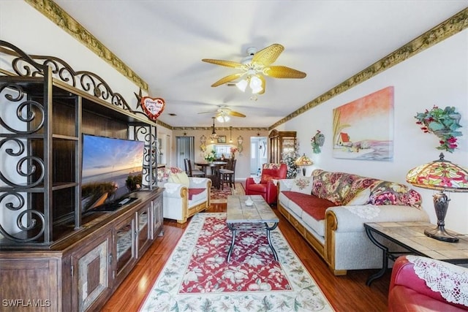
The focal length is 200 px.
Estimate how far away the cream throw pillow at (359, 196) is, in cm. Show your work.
Edge pixels: (344, 205), (370, 190)
Real size ≈ 34.8 cm
Size in pixels = √((370 - 344)² + (205 - 190)²) = 30 px
Distance from the camera = focal length × real size / size in pixels = 200 × 34.8 / 30 = 232.0 cm
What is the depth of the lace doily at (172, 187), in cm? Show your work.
Edge pixels: (163, 186), (180, 186)
Real size ≈ 31.4 cm
Size in pixels = 180 - 163 = 17 px
Distance from the camera = focal length × real size / size in pixels = 200 × 31.4 / 17 = 369.4 cm
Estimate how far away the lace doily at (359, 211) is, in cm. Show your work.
Edge pixels: (344, 207), (379, 207)
Real size ≈ 35.9 cm
Size in pixels = 379 - 344 = 35 px
Distance from the camera = focal length × real size / size in pixels = 200 × 35.9 / 35 = 205.1 cm
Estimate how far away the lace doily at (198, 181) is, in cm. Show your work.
Edge pixels: (190, 181), (206, 181)
Real size ≈ 37.8 cm
Size in pixels = 206 - 190 = 16 px
Distance from the camera = focal length × real size / size in pixels = 200 × 37.8 / 16 = 472.5 cm
